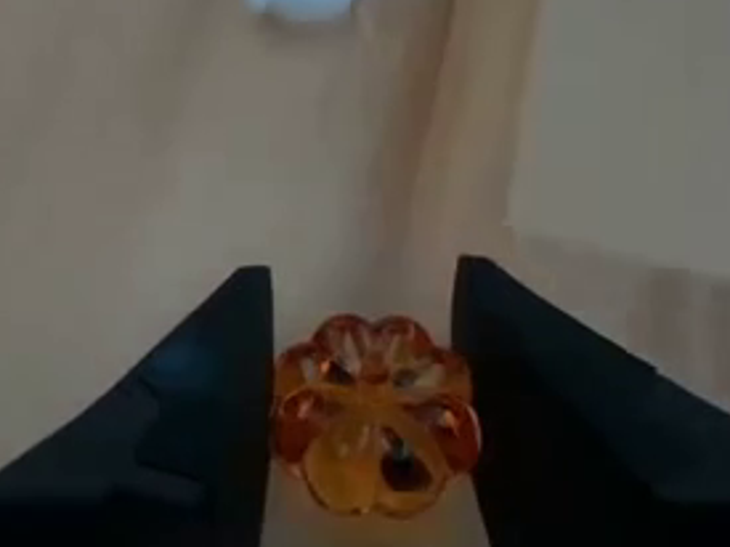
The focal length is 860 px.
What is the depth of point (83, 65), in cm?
14.2
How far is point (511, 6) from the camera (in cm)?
14.9
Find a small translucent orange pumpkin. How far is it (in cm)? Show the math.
Pixel: (372, 418)
Opposite edges: (378, 319), (378, 513)
Apparent size = 513 − 319 = 194 px
True size ≈ 2.0 cm
Depth = focal length × true size ÷ apparent size = 860 × 2.0 ÷ 194 = 8.9 cm
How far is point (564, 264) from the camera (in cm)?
12.4
